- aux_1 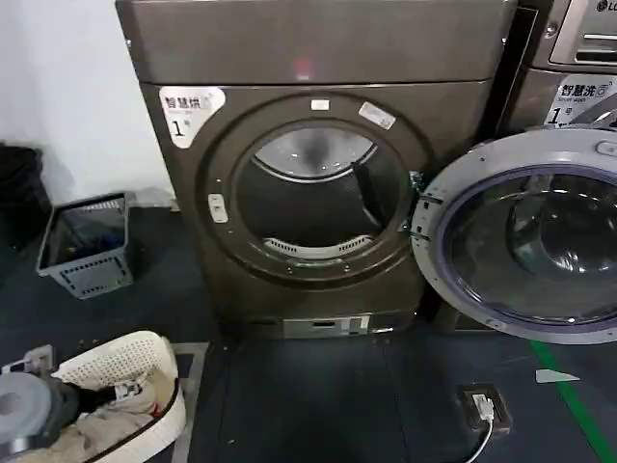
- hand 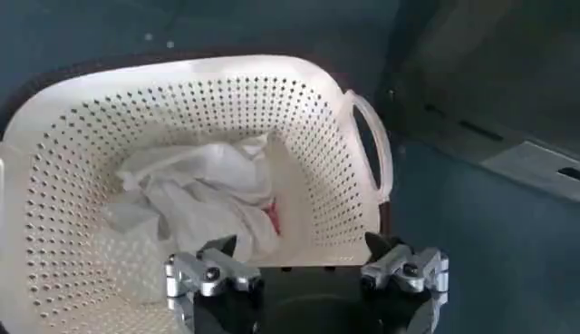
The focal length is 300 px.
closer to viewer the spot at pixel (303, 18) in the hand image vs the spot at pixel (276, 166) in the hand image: spot at pixel (276, 166) in the hand image
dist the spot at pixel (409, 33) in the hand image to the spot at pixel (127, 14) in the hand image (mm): 448
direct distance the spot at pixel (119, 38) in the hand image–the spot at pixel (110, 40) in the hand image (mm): 13
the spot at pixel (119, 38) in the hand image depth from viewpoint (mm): 443
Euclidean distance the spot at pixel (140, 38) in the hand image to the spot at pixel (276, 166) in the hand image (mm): 288
